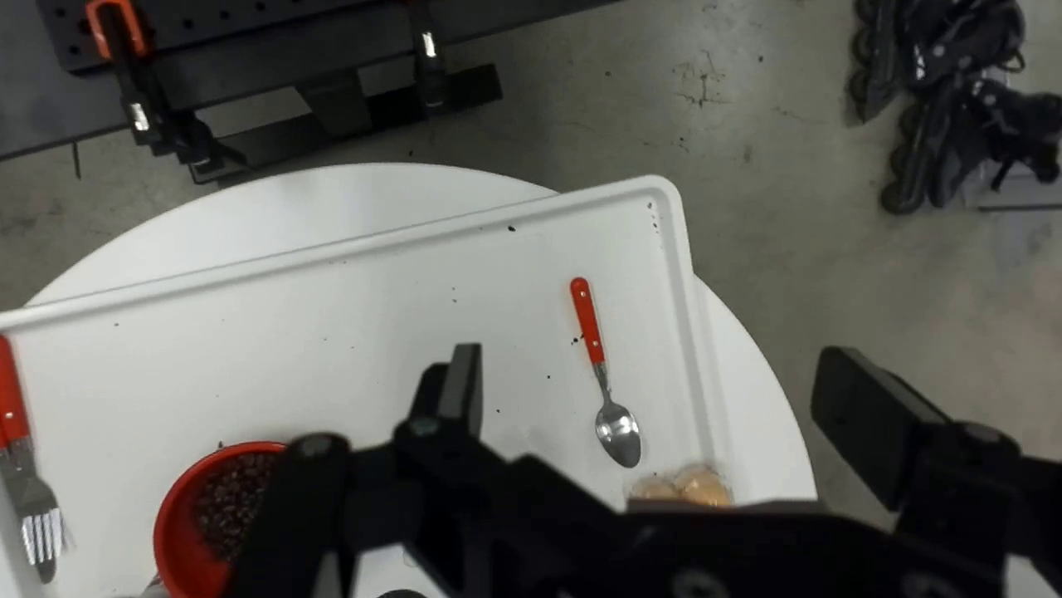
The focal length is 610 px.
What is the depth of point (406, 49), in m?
0.485
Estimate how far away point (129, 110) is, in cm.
41.5
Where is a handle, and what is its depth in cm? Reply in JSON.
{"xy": [581, 287], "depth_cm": 59.2}
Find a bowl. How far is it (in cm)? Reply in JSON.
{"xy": [193, 574], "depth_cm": 53.3}
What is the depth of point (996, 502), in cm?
9.1
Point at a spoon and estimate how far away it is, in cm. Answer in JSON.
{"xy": [614, 422], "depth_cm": 60.9}
